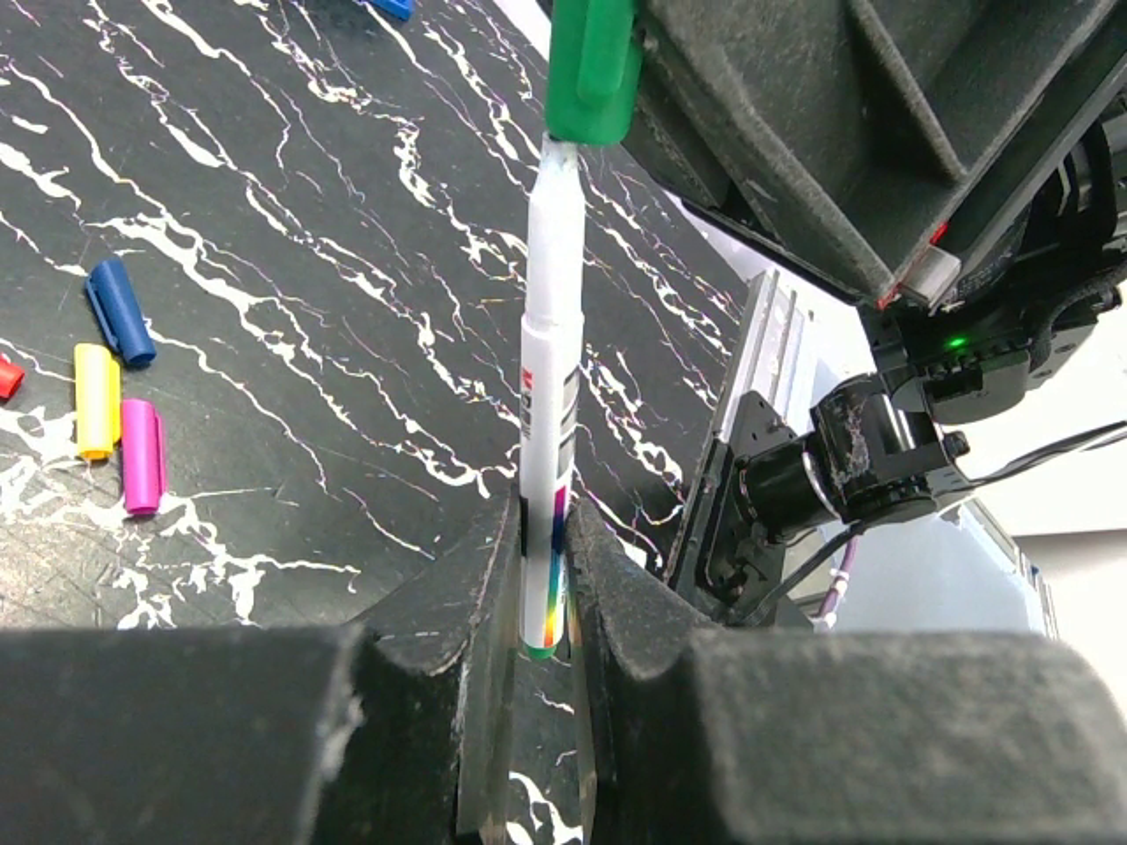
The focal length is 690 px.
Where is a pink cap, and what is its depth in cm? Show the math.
Location: (143, 432)
Endpoints: (140, 399), (146, 513)
Span in the image = √((146 − 140)² + (513 − 399)²) = 114 px
Real span ≈ 4.3 cm
Depth = focal length × real span ÷ span in the image = 690 × 4.3 ÷ 114 = 26.0 cm
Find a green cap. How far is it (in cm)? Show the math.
Location: (596, 53)
Endpoints: (550, 69), (638, 74)
Span in the image = √((638 − 550)² + (74 − 69)²) = 88 px
Real span ≈ 1.0 cm
Depth = focal length × real span ÷ span in the image = 690 × 1.0 ÷ 88 = 7.8 cm
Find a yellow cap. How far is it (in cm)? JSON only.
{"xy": [95, 368], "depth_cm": 24.9}
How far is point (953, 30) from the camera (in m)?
0.117
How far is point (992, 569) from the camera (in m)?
0.764
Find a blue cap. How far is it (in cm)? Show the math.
Location: (108, 286)
Endpoints: (99, 262), (137, 366)
Span in the image = √((137 − 99)² + (366 − 262)²) = 111 px
Real span ≈ 4.3 cm
Depth = focal length × real span ÷ span in the image = 690 × 4.3 ÷ 111 = 26.7 cm
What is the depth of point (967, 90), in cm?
11.9
